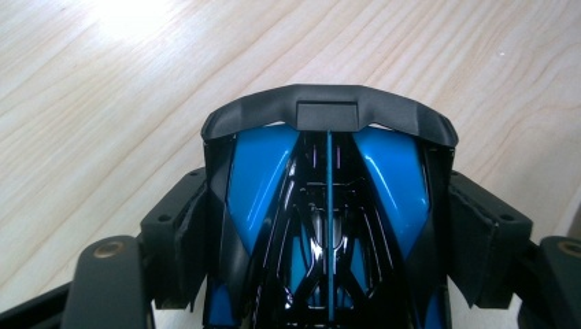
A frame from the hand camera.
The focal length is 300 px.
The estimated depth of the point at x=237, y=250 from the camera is 72 mm.
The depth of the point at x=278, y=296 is 72 mm.
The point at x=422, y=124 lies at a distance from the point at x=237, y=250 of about 55 mm.
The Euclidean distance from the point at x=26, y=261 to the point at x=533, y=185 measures 185 mm.
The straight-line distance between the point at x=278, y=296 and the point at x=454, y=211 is 49 mm.
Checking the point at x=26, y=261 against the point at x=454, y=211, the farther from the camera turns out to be the point at x=26, y=261.
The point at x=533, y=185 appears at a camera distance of 111 mm.
